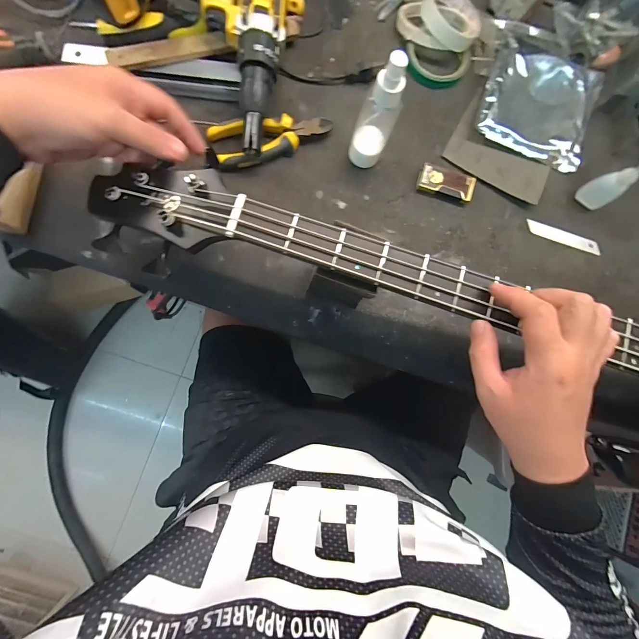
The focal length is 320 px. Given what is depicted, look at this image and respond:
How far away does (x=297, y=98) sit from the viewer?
0.422 m

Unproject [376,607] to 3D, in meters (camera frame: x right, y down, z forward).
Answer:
(0.036, 0.181, 0.199)

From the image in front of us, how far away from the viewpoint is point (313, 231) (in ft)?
0.952

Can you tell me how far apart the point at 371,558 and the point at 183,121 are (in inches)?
17.07

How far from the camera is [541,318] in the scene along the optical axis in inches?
9.99

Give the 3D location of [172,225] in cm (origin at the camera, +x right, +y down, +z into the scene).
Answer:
(-13.6, -8.6, 29.1)

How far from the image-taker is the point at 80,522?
3.324 feet

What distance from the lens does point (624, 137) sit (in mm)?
432

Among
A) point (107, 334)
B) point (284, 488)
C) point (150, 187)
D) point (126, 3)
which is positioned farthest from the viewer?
point (107, 334)

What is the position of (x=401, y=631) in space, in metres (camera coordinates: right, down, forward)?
(0.047, 0.178, 0.180)

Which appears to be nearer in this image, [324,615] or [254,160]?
[324,615]

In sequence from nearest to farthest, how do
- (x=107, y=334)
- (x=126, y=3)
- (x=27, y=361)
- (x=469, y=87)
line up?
1. (x=126, y=3)
2. (x=469, y=87)
3. (x=27, y=361)
4. (x=107, y=334)

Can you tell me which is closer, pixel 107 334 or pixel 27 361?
pixel 27 361

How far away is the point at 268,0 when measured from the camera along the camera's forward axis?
349 millimetres

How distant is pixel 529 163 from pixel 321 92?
11.65 inches

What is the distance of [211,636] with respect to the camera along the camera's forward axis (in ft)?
0.532

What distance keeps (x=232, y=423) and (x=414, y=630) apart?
373 millimetres

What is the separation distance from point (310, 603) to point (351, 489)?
0.092 metres

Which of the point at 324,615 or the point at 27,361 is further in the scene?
the point at 27,361

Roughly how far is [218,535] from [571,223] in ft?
1.810

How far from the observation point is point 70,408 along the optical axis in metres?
1.040

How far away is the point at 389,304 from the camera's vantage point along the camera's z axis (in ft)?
1.308

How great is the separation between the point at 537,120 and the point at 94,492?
1472 mm
